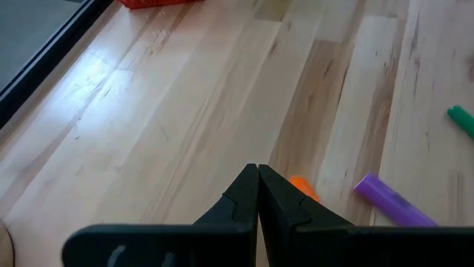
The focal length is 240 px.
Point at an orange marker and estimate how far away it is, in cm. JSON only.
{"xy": [298, 178], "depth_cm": 19.9}
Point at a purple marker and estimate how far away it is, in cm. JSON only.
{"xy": [404, 213], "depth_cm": 16.7}
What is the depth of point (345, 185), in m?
0.193
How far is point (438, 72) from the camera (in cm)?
22.6
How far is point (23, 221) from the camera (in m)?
0.225
